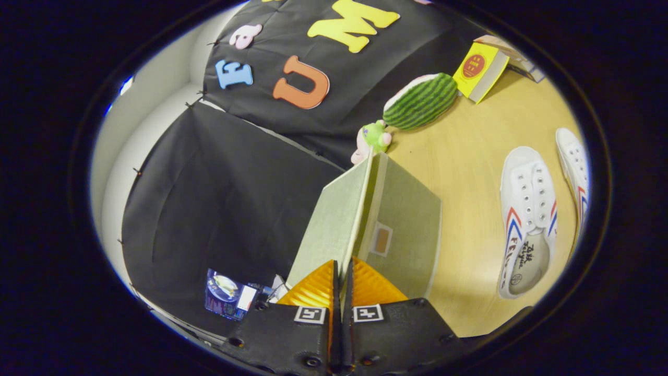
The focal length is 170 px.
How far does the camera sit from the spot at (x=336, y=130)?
It's 33.6 in away.
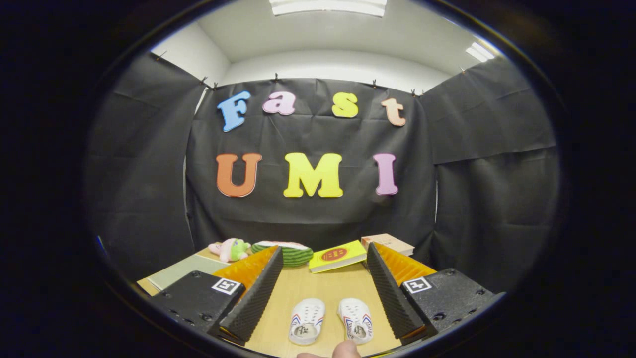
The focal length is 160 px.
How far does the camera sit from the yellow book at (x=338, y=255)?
It's 25.6 in away.
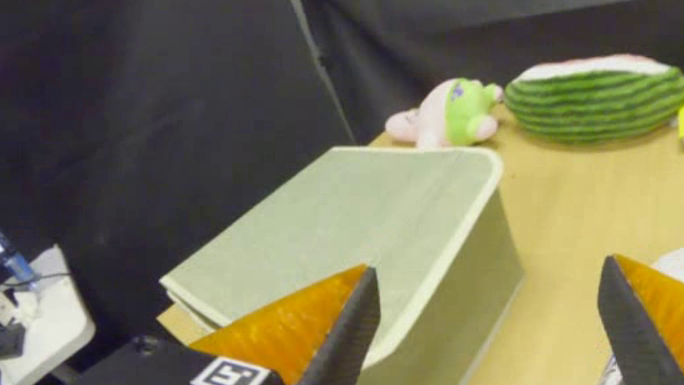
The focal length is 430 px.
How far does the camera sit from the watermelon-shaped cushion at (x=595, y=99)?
It's 20.2 in away.
